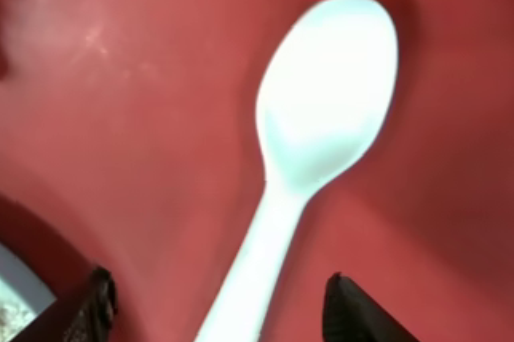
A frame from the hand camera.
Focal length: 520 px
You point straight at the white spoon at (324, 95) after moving 2.9 centimetres right and 1.7 centimetres up.
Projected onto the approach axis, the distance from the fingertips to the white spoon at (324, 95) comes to 5.4 centimetres.
